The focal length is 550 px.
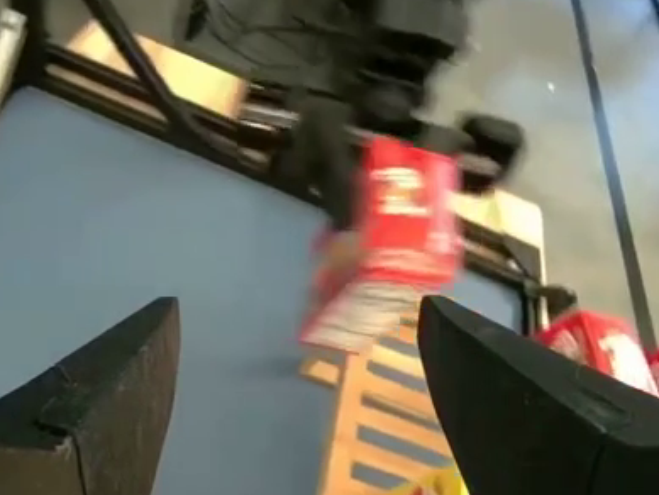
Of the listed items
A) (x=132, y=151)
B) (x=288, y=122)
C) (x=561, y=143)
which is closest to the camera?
(x=288, y=122)

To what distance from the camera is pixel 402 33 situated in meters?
0.323

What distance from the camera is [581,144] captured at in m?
2.874

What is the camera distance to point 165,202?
66.0 centimetres

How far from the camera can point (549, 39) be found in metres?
3.438

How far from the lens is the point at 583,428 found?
0.214 feet

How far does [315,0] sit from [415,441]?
7.946 ft

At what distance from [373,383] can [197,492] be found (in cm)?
20.4

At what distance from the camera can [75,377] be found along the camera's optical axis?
0.227 feet

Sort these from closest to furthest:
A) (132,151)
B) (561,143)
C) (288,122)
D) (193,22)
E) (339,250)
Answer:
(339,250) < (288,122) < (132,151) < (193,22) < (561,143)

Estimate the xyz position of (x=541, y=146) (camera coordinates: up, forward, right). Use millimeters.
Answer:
(482, 2735, 992)

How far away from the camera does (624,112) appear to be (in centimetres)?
321.7

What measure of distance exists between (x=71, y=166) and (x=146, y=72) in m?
0.148

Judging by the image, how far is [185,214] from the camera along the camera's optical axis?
2.172ft

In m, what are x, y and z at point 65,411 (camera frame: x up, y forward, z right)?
(-0.019, 0.061, -0.031)

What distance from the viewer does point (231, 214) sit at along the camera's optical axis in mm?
689

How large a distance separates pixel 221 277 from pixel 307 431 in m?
0.195

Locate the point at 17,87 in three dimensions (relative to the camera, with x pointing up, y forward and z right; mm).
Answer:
(211, 671, -411)

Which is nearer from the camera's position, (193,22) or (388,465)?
(388,465)

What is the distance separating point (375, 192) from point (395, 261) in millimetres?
37

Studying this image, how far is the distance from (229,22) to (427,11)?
6.625 feet

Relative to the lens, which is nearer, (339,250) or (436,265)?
(436,265)

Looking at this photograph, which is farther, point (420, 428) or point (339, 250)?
point (420, 428)
